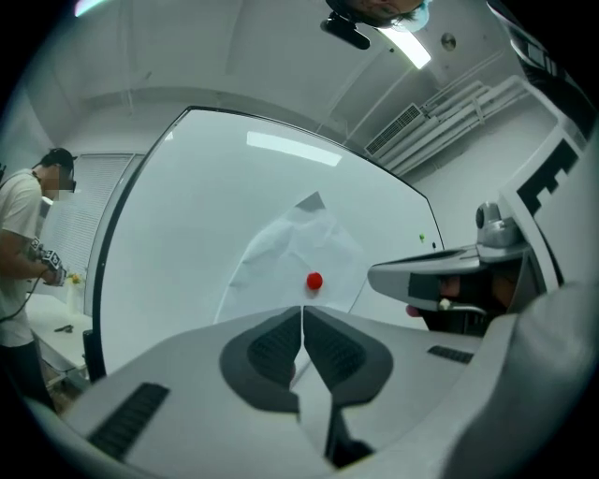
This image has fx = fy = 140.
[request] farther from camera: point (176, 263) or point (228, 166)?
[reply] Point (228, 166).
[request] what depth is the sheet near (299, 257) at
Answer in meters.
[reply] Approximately 0.238 meters.
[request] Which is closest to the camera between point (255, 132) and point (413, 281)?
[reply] Point (413, 281).
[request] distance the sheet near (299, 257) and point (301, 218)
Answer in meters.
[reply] Approximately 0.077 meters.
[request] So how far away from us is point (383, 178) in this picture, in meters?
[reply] Approximately 0.484 meters.
